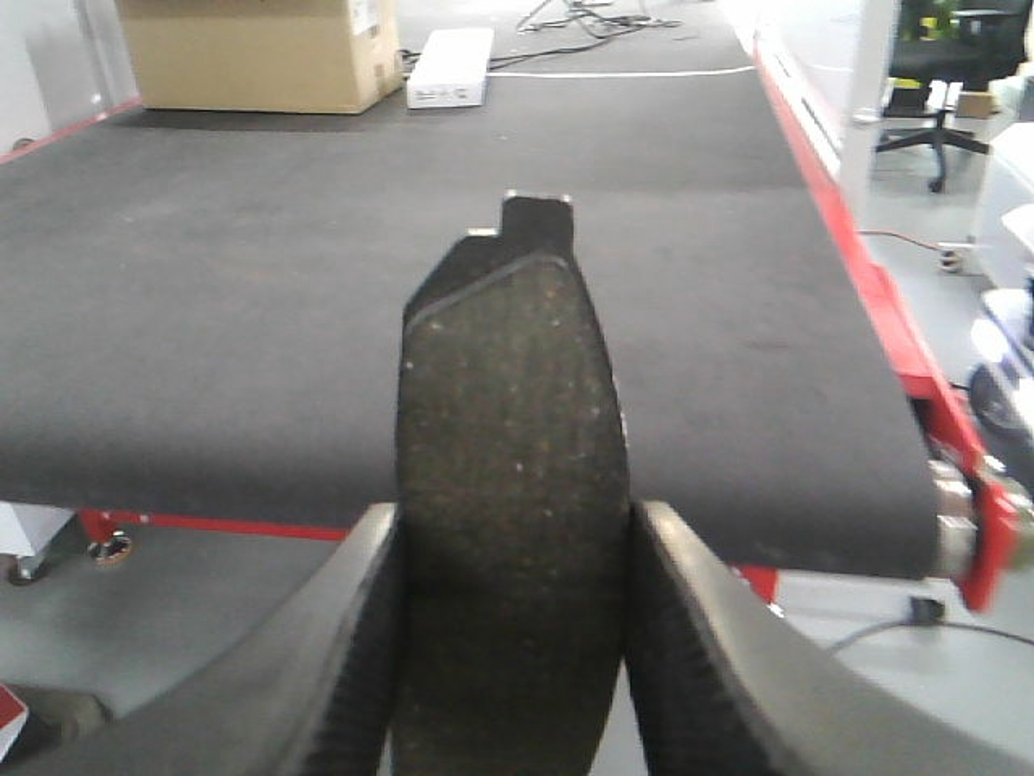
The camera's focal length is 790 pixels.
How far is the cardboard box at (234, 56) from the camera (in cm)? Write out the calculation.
Real size ~ 49.1 cm
Opposite edges: (131, 56), (396, 56)
Size in pixels = 396 - 131 = 265 px
Depth = focal length * real size / size in pixels = 790 * 49.1 / 265 = 146.4 cm
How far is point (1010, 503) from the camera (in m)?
0.519
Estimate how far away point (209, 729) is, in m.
0.068
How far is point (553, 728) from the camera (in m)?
0.124
